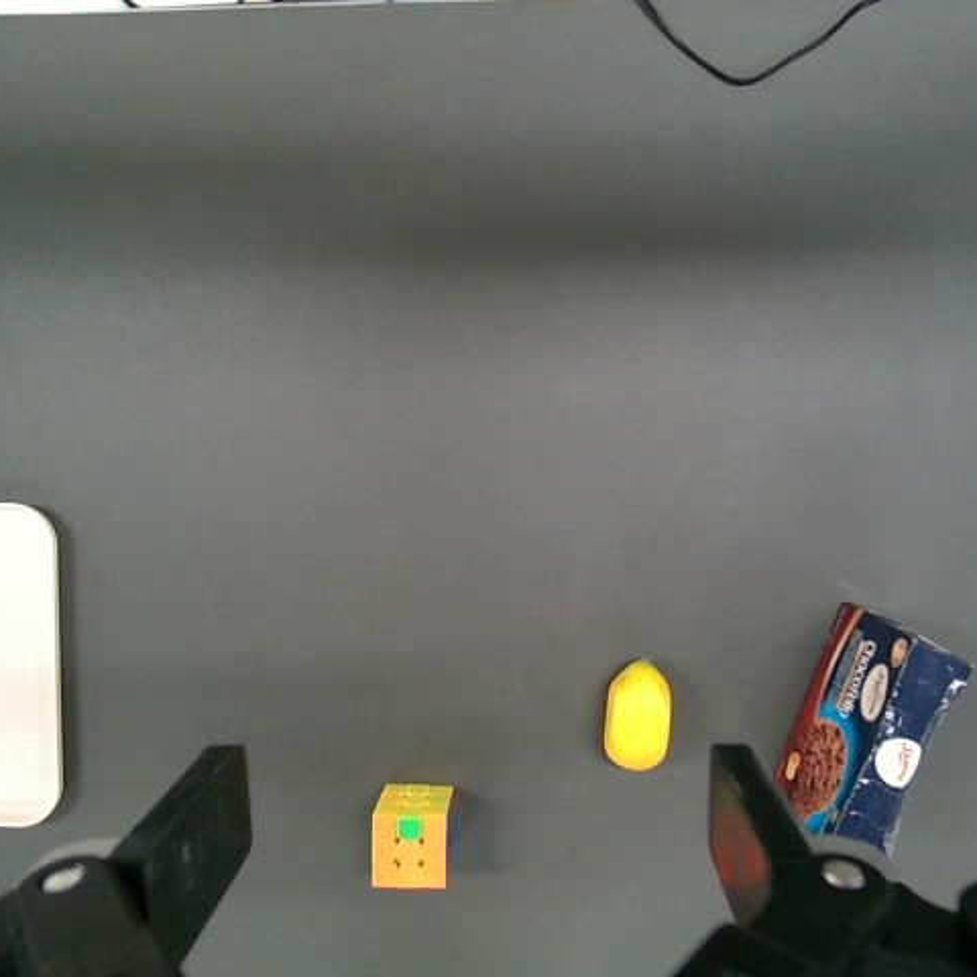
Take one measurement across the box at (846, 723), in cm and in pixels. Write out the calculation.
Physical size ≈ 9.1 cm
Endpoints: (802, 703), (921, 757)
Size in pixels = √((921 - 802)² + (757 - 703)²) = 131 px
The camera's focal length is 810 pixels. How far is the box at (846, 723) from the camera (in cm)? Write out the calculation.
Distance = focal length × physical size / size in pixels = 810 × 9.1 / 131 = 56.3 cm
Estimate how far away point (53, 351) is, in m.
0.608
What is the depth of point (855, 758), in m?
0.527
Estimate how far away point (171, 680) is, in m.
0.622
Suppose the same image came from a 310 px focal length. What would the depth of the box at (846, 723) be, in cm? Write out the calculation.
Distance = focal length × physical size / size in pixels = 310 × 9.1 / 131 = 21.5 cm
